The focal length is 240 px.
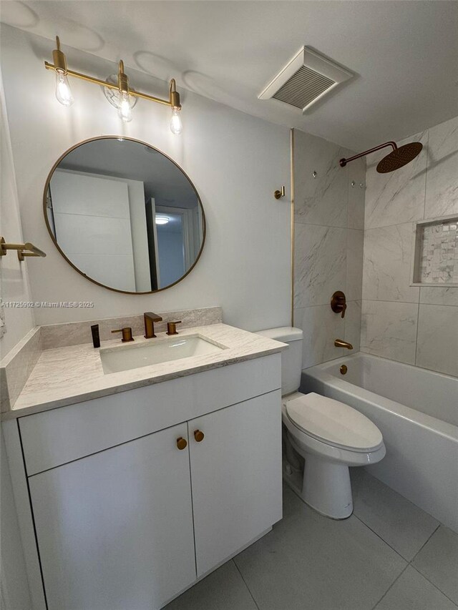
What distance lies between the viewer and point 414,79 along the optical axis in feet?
3.99

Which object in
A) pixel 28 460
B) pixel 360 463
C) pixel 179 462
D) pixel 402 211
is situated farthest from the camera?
pixel 402 211

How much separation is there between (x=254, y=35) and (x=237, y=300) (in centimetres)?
119

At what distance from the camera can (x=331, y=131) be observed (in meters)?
1.67

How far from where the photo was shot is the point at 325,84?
122 cm

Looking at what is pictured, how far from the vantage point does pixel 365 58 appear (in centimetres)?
108

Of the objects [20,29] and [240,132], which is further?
[240,132]

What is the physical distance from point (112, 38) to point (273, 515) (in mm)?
2119

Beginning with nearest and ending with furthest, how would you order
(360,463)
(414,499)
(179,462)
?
(179,462)
(360,463)
(414,499)

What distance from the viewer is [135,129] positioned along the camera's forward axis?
1.16 metres

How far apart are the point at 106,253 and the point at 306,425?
4.16 ft

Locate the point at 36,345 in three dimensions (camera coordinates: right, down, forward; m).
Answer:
(-0.73, 0.15, 0.92)

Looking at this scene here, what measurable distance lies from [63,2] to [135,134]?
41cm

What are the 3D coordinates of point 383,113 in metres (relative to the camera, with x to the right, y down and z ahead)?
(0.94, -1.17, 1.49)

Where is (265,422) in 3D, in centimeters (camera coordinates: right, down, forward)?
(15, 48, 100)

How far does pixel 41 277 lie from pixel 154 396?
2.44 feet

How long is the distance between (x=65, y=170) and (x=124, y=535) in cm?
137

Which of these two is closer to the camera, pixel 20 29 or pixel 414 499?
pixel 20 29

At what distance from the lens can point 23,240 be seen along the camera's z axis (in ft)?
3.21

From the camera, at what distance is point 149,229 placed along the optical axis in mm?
1227

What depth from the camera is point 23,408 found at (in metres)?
0.58

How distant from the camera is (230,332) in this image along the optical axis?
123 cm

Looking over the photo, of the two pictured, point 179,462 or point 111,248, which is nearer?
point 179,462
